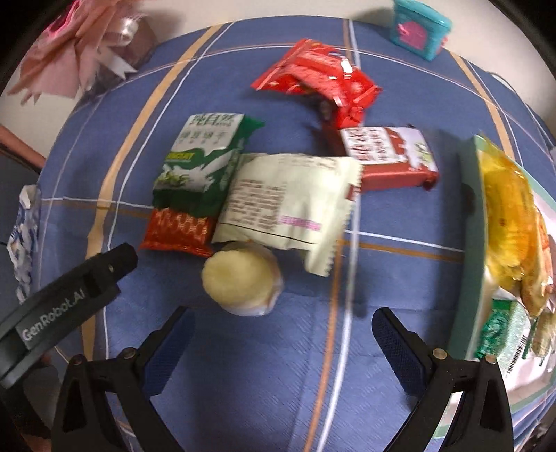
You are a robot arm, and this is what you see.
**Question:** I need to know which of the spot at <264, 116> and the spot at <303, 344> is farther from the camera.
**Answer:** spot at <264, 116>

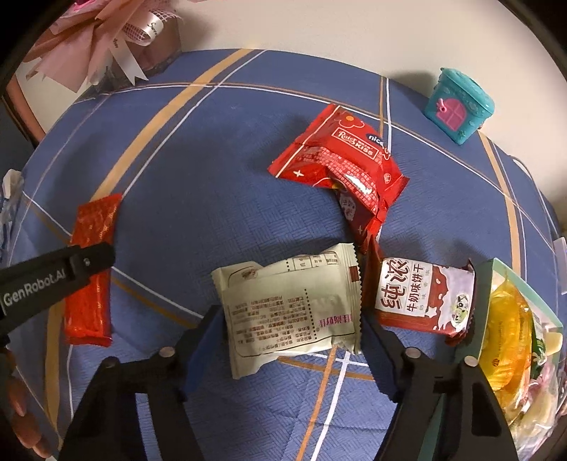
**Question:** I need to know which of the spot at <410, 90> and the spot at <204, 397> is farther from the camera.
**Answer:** spot at <410, 90>

